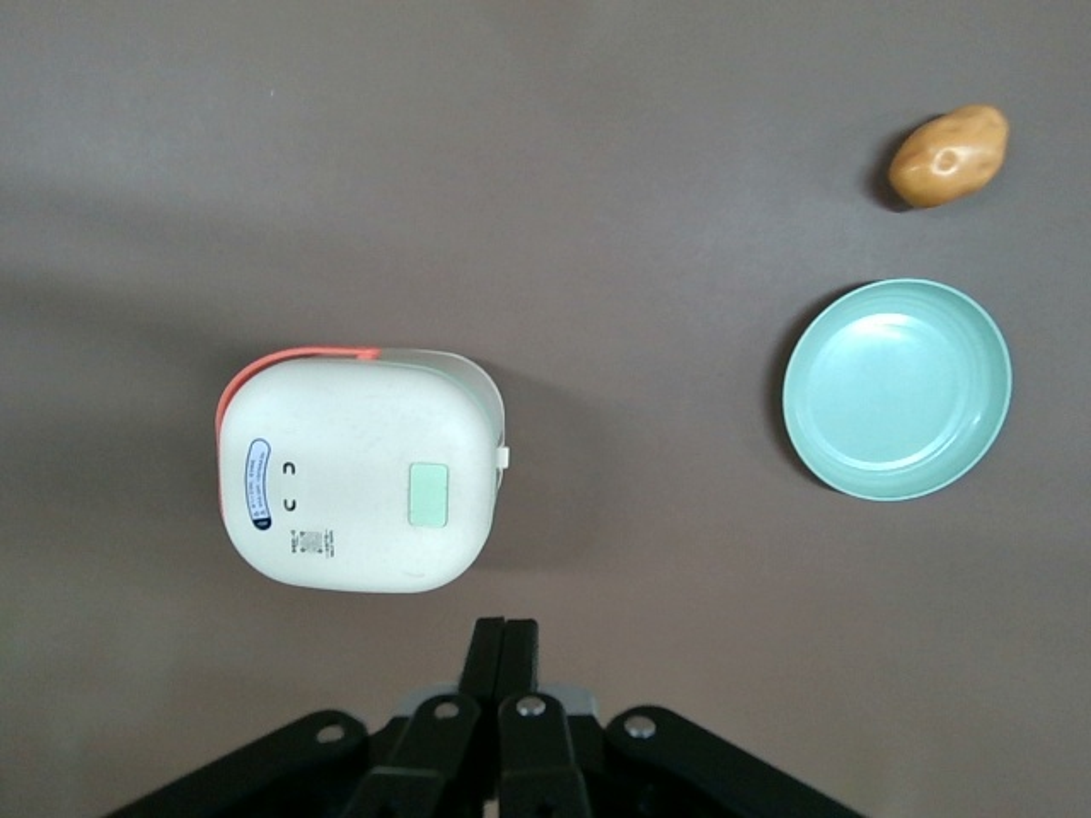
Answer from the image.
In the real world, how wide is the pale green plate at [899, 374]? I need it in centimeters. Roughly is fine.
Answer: About 20 centimeters
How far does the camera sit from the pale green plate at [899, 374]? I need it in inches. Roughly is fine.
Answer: About 23 inches
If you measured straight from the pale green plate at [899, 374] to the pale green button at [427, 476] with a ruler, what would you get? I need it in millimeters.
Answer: About 431 millimeters
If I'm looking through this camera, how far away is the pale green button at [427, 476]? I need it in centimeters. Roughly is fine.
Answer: About 44 centimeters
